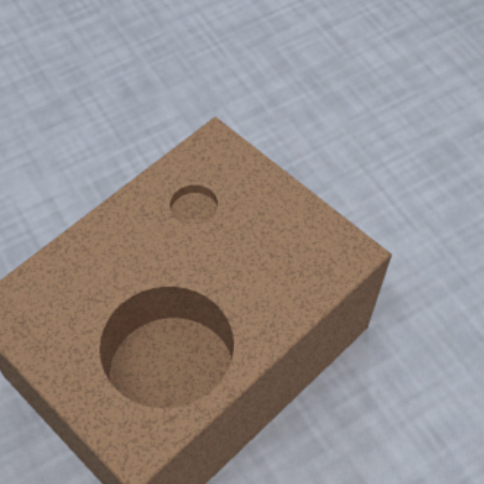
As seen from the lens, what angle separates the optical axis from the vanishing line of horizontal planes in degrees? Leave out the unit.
57
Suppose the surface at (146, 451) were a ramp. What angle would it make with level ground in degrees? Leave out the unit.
0
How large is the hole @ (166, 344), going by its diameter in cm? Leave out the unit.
4
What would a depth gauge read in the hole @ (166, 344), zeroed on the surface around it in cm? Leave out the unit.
2
